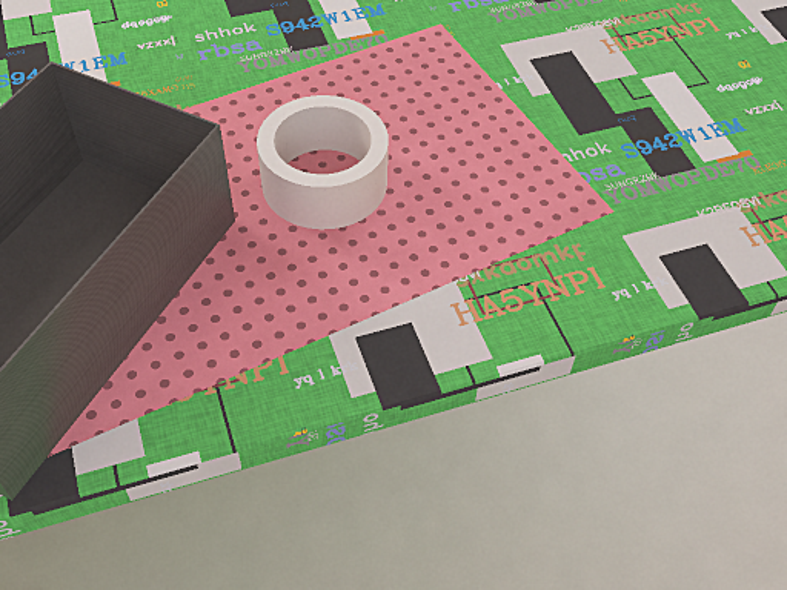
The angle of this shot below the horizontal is 53 degrees.
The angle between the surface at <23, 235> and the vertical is 89 degrees.
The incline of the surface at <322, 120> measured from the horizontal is 90 degrees.
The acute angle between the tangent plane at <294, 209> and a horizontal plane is 90 degrees.
